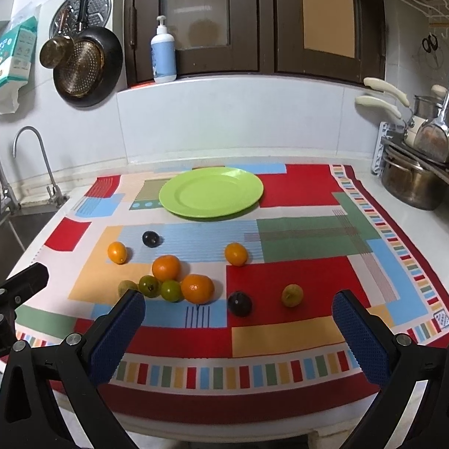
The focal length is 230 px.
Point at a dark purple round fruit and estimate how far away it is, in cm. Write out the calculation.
Position in the image: (238, 303)
Edges: (227, 304), (252, 304)
Size in the image = 252 - 227 = 25 px
Physical size: about 2.8 cm
Distance = focal length * physical size / size in the image = 230 * 2.8 / 25 = 25.8 cm
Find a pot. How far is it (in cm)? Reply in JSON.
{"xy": [411, 183], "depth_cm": 42.6}
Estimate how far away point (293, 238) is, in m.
0.366
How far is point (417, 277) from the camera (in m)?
0.276
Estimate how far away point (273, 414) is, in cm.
15.5
